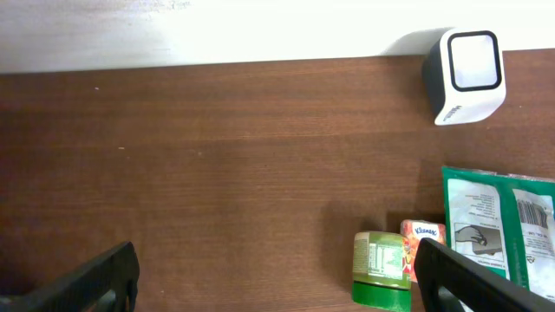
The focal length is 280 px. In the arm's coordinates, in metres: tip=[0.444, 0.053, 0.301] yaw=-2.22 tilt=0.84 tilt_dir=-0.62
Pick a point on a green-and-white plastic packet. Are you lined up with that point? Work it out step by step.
Green-and-white plastic packet: at (499, 224)
Spot straight below the gripper: (282, 265)
Error right in the image ≈ 0.274 m
Error up in the image ≈ 0.050 m
Image right, in the arm's axes = (cos(yaw), sin(yaw)) = (cos(-2.22), sin(-2.22)) = (-0.605, -0.797)
Image up, in the arm's axes = (-sin(yaw), cos(yaw)) = (0.797, -0.605)
Move = error right × image right + error up × image up = 0.274 × (-0.605, -0.797) + 0.050 × (0.797, -0.605) = (-0.126, -0.249) m
New position = tip + move = (0.444, 0.053) + (-0.126, -0.249) = (0.318, -0.196) m
Length of the move = √((-0.126)² + (-0.249)²) = 0.279 m
Lined up (within 0.02 m)? 0.279 ≥ 0.02, so no
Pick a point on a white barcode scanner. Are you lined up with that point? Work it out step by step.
White barcode scanner: at (463, 73)
Spot straight below the gripper: (282, 265)
Error right in the image ≈ 0.259 m
Error up in the image ≈ 0.258 m
Image right, in the arm's axes = (cos(yaw), sin(yaw)) = (cos(-2.22), sin(-2.22)) = (-0.605, -0.797)
Image up, in the arm's axes = (-sin(yaw), cos(yaw)) = (0.797, -0.605)
Move = error right × image right + error up × image up = 0.259 × (-0.605, -0.797) + 0.258 × (0.797, -0.605) = (0.049, -0.363) m
New position = tip + move = (0.444, 0.053) + (0.049, -0.363) = (0.493, -0.310) m
Length of the move = √(0.049² + (-0.363)²) = 0.366 m
Lined up (within 0.02 m)? 0.366 ≥ 0.02, so no
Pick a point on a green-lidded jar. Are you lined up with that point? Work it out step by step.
Green-lidded jar: at (382, 248)
Spot straight below the gripper: (282, 265)
Error right in the image ≈ 0.118 m
Error up in the image ≈ 0.019 m
Image right, in the arm's axes = (cos(yaw), sin(yaw)) = (cos(-2.22), sin(-2.22)) = (-0.605, -0.797)
Image up, in the arm's axes = (-sin(yaw), cos(yaw)) = (0.797, -0.605)
Move = error right × image right + error up × image up = 0.118 × (-0.605, -0.797) + 0.019 × (0.797, -0.605) = (-0.056, -0.106) m
New position = tip + move = (0.444, 0.053) + (-0.056, -0.106) = (0.388, -0.053) m
Length of the move = √((-0.056)² + (-0.106)²) = 0.120 m
Lined up (within 0.02 m)? 0.120 ≥ 0.02, so no
